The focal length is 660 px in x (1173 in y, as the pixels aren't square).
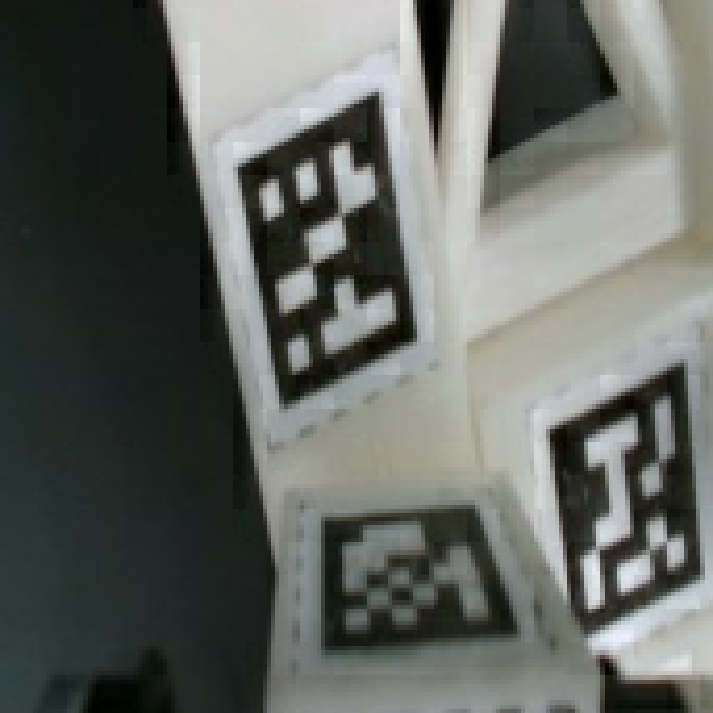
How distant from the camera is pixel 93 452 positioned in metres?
0.19

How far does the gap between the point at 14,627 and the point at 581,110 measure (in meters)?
0.19

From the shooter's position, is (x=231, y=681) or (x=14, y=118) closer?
(x=14, y=118)

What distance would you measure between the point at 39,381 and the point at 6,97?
0.04 metres

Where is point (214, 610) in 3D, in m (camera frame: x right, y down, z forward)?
(-0.044, 0.045, 0.204)

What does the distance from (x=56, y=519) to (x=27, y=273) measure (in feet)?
0.14

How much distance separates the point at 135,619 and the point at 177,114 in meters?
0.09

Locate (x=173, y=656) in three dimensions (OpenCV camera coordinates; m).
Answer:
(-0.058, 0.053, 0.206)

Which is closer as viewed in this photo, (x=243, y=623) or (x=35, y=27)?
(x=35, y=27)

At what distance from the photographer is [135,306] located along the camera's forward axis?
18.9cm

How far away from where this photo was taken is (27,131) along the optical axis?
17.9cm

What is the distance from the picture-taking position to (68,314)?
0.616 ft

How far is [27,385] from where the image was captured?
0.19 m

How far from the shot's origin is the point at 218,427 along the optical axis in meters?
0.20

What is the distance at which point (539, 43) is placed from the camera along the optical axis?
0.596 ft

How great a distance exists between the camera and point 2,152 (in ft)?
0.59

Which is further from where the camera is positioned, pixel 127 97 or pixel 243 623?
pixel 243 623

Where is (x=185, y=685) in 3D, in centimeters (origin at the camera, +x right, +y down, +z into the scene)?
(-5.4, 5.9, 20.8)

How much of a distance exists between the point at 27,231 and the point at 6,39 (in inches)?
1.15

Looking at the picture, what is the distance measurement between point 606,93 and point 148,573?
0.509 ft

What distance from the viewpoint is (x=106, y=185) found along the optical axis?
18.3 centimetres
